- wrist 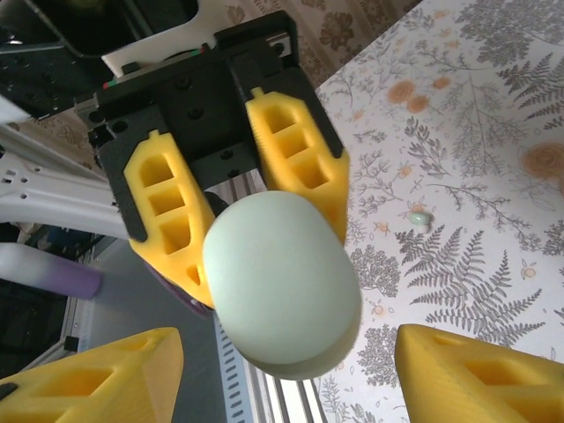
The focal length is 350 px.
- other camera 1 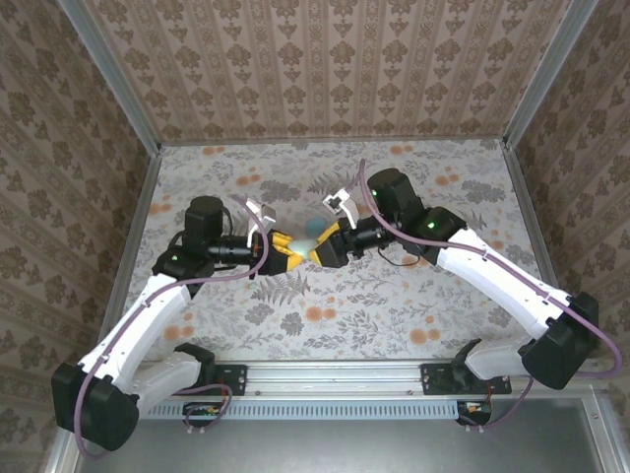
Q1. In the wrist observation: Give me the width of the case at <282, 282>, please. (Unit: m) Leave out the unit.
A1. 0.040

